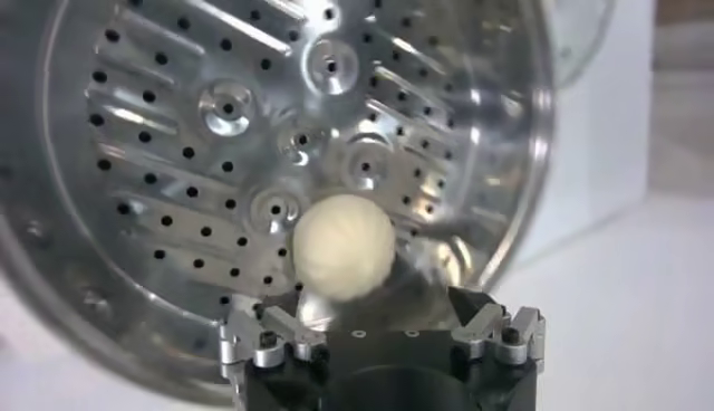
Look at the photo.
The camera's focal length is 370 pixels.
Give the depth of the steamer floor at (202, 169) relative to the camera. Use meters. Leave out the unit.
0.229
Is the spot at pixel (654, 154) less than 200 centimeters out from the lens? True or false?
True.
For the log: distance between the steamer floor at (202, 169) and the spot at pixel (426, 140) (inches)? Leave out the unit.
6.2
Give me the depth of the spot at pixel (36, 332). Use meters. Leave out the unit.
0.349
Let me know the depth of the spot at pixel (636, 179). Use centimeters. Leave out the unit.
61.8
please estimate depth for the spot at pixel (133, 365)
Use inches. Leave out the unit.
7.1
